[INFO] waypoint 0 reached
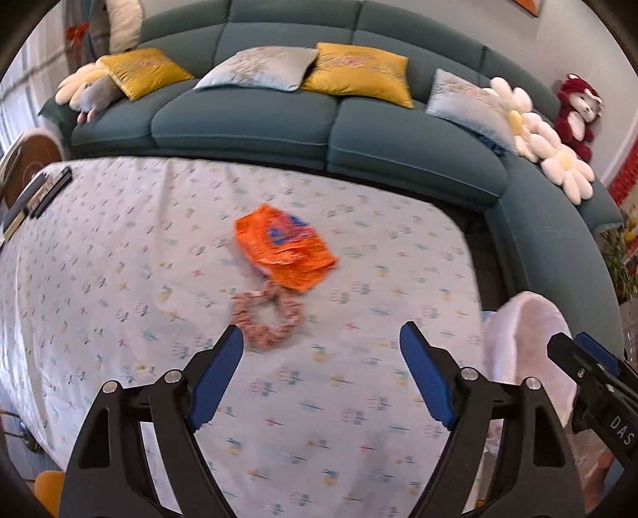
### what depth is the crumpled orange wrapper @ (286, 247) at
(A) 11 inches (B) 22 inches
(A) 11 inches

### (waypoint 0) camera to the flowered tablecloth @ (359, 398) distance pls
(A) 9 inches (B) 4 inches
(A) 9 inches

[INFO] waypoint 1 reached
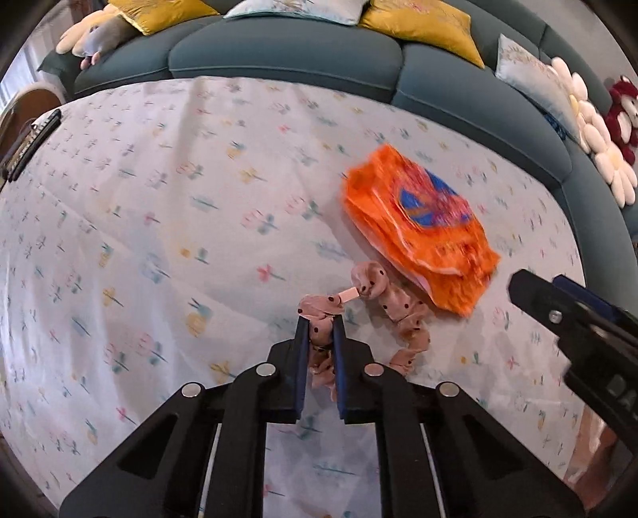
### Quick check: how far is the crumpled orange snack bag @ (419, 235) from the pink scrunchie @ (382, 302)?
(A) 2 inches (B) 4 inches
(A) 2 inches

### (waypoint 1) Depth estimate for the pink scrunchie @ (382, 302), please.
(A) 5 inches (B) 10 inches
(A) 5 inches

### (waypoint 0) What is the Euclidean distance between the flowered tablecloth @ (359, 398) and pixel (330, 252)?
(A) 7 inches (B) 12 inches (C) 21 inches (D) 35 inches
(A) 7 inches

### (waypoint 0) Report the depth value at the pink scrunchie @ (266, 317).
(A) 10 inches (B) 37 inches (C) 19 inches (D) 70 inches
(A) 10 inches

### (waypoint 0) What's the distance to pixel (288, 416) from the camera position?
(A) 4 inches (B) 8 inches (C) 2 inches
(B) 8 inches

